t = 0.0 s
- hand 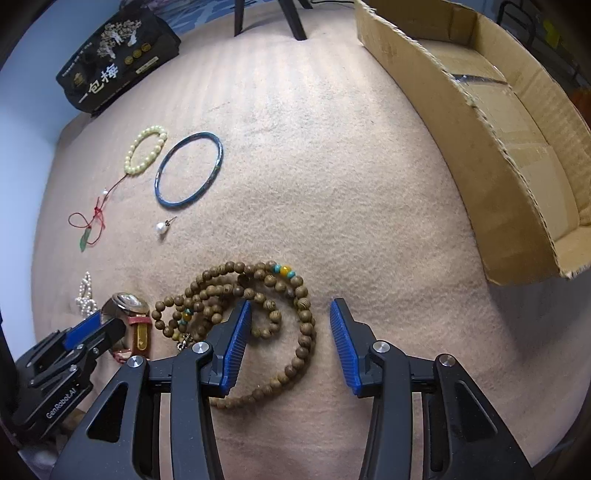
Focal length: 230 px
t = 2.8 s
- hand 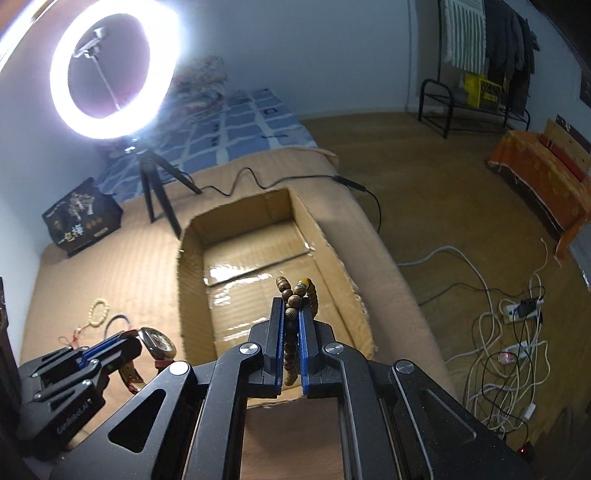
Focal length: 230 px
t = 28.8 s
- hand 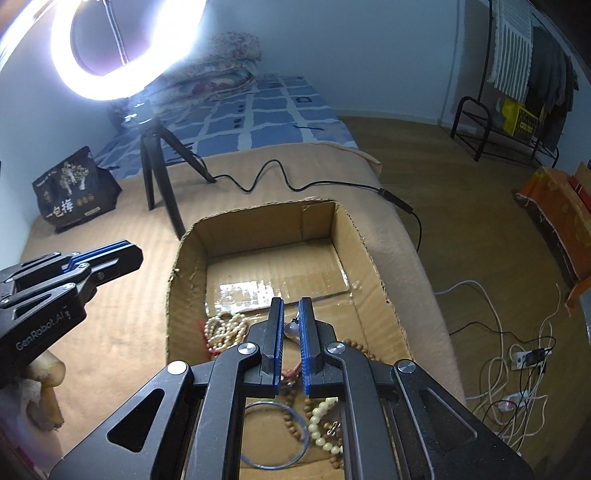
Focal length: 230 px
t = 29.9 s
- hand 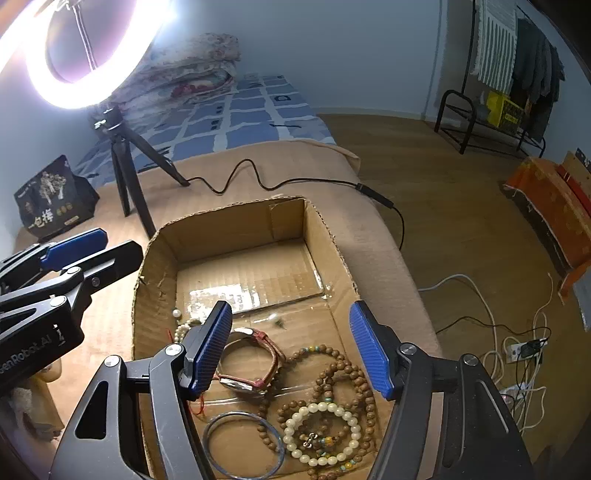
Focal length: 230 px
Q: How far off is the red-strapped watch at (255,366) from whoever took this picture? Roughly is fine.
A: 18 cm.
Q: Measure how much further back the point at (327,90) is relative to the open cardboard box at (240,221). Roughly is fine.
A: The point at (327,90) is 101 cm farther back.
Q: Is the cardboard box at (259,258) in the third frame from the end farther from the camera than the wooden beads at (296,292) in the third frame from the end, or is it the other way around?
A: The cardboard box, I'd say.
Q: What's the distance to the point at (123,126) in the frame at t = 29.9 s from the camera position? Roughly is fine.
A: 20 cm, roughly.
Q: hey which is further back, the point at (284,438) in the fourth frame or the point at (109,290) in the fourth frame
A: My answer is the point at (109,290) in the fourth frame.
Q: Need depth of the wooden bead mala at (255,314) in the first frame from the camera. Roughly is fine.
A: Its depth is about 13 cm.
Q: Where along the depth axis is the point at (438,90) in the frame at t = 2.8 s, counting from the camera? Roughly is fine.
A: 123 cm or so.
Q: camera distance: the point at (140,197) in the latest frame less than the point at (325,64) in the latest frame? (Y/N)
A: Y
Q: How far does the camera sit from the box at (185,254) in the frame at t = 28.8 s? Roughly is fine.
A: The depth is 21 cm.
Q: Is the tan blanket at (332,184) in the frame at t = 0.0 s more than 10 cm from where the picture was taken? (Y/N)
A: Y
